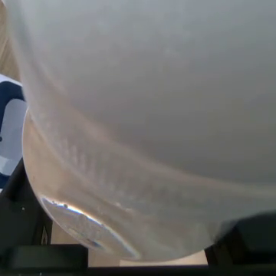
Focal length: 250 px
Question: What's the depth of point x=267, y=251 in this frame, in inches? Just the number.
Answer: 2.8

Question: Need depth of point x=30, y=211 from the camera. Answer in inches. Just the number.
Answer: 2.9

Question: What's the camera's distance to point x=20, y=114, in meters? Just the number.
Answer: 0.186

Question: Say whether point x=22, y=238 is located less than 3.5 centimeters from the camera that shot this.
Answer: no

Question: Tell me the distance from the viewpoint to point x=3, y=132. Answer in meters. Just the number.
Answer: 0.173

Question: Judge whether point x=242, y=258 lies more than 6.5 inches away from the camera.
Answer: no

